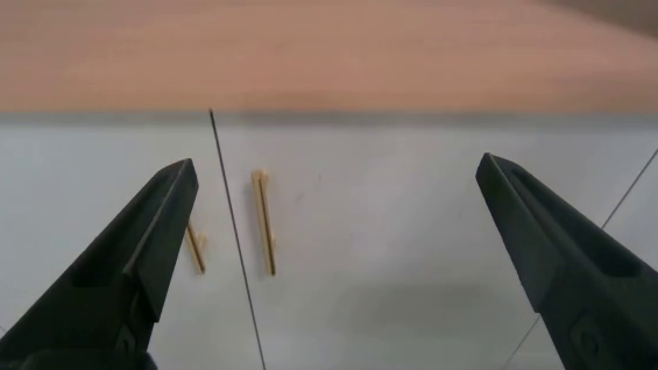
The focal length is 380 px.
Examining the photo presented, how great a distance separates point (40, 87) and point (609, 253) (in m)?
0.383

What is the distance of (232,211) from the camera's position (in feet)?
1.339

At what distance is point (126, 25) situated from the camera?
42.5cm

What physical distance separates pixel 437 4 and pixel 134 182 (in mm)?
442

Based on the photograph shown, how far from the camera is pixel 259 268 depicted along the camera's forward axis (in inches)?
18.98

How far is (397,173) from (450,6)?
276mm

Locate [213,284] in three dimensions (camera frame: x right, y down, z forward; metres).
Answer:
(-0.158, 0.136, 0.508)

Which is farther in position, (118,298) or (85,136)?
(85,136)

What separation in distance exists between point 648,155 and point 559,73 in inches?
5.08

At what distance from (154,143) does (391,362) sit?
57.8cm

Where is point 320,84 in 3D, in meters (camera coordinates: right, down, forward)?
(-0.007, -0.081, 0.307)

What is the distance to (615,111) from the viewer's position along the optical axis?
1.044 ft

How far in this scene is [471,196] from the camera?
0.397 meters

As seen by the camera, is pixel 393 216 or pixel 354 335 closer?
pixel 393 216

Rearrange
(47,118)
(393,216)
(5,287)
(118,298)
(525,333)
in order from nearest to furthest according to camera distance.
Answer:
(118,298) < (47,118) < (393,216) < (5,287) < (525,333)

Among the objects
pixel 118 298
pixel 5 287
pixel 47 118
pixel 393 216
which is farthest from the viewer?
pixel 5 287

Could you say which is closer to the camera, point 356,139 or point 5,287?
point 356,139

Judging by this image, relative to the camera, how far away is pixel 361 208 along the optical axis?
0.408 meters

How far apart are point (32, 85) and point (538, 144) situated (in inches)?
17.63

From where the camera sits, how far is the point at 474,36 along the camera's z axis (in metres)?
0.406

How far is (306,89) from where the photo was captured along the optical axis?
30.2 cm

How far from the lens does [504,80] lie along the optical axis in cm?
32.0

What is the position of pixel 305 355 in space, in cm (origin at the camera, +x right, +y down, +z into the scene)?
(-4.2, 30.6, 67.2)
